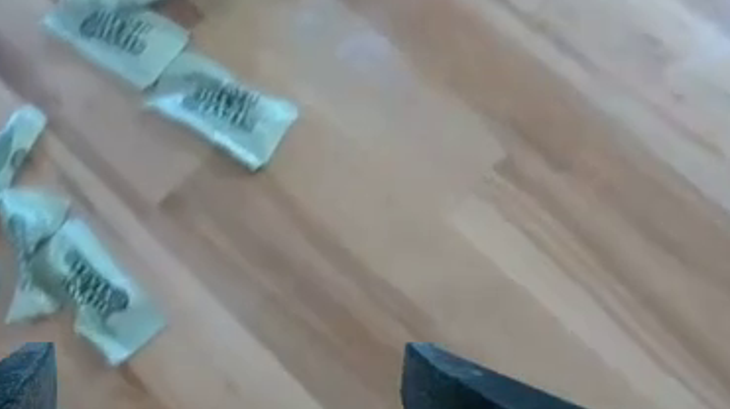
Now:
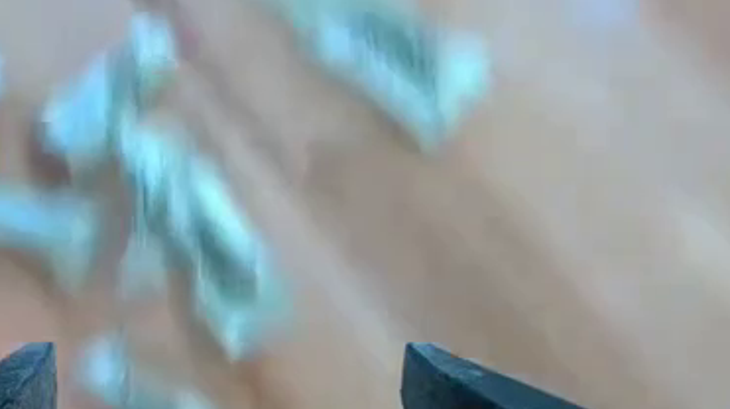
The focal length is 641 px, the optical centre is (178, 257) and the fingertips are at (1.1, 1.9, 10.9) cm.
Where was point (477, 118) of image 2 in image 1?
[284, 151]
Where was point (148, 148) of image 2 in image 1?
[25, 203]
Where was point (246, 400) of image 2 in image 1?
[131, 403]
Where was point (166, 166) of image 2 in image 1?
[41, 216]
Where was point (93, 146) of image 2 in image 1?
out of view
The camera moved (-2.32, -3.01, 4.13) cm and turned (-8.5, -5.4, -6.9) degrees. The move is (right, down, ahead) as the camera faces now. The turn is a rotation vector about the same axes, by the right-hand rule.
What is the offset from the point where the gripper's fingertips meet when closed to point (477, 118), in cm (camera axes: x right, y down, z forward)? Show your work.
Match in image 1: (284, 151)
Lens distortion: small
Corrected for the turn = (284, 151) rotated by (8.5, 5.4, 6.9) degrees = (371, 65)
Disparity in x = 371 - 477 = -106 px
Pixels from centre = 371 - 178 = 193 px
Depth = (focal length * move right - pixels from centre * move ahead) / disparity = (641 * (-2.32) - 193 * 4.13) / (-106) = (-1487.12 - 797.09) / (-106) = -2284.21 / (-106) = 21.5 cm
Right of the camera = (x - centre x) * depth / focal length = (477 - 178) * 21.5 / 641 = 10.0 cm
Down from the camera = (y - centre y) * depth / focal length = (118 - 257) * 21.5 / 641 = -4.7 cm
From the fingertips = (right, down, depth) - fingertips = (10.0, -4.7, 21.5) - (1.1, 1.9, 10.9) = (8.9, -6.6, 10.6) cm
Between the fingers? no
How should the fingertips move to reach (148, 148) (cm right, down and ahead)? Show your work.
Match in image 1: (25, 203)
Lens distortion: small
Corrected for the turn = (25, 203) rotated by (8.5, 5.4, 6.9) degrees = (98, 93)
Disparity in y = 93 - 148 = -55 px
Pixels from centre = 93 - 257 = -164 px
Depth = (focal length * move down - pixels from centre * move ahead) / disparity = (641 * (-3.01) - (-164) * 4.13) / (-55) = (-1929.41 - (-677.32)) / (-55) = -1252.09 / (-55) = 22.8 cm
Right of the camera = (x - centre x) * depth / focal length = (148 - 178) * 22.8 / 641 = -1.1 cm
Down from the camera = (y - centre y) * depth / focal length = (148 - 257) * 22.8 / 641 = -3.9 cm
From the fingertips = (right, down, depth) - fingertips = (-1.1, -3.9, 22.8) - (1.1, 1.9, 10.9) = (-2.2, -5.8, 11.9) cm
Between the fingers? no
